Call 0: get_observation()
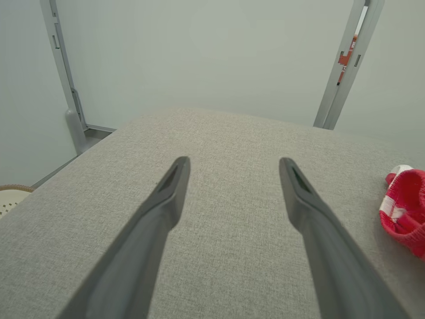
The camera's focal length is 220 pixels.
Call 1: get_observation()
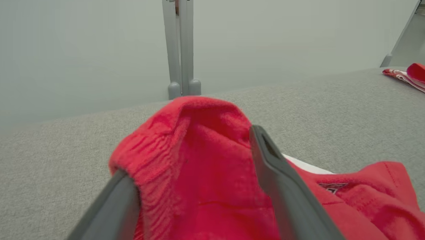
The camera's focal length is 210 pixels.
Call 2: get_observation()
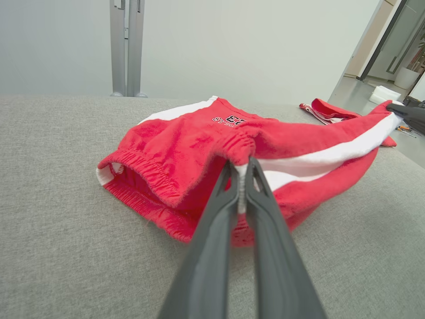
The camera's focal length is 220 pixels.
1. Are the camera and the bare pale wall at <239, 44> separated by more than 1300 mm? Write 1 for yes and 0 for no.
0
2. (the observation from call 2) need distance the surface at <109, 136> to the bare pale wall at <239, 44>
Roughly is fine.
About 605 mm.
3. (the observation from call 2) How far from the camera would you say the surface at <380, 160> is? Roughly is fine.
About 399 mm.
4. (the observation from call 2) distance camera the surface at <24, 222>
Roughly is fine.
About 173 mm.
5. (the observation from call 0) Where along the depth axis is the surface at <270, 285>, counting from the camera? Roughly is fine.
About 187 mm.
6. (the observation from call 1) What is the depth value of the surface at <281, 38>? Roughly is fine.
About 678 mm.
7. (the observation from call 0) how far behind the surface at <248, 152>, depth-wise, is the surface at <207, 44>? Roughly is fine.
About 356 mm.
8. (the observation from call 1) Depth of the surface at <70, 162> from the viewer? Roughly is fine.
About 218 mm.
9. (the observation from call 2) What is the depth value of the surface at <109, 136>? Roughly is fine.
About 274 mm.
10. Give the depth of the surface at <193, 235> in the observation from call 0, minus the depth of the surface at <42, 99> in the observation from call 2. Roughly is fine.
-100 mm.
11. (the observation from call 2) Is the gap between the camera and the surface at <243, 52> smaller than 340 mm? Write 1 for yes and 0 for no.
0
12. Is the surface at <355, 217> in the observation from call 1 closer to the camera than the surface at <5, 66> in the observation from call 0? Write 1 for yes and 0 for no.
1
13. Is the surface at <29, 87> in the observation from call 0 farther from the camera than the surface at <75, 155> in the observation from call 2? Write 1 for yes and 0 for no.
1
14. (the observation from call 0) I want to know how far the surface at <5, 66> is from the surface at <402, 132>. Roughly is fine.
About 1164 mm.
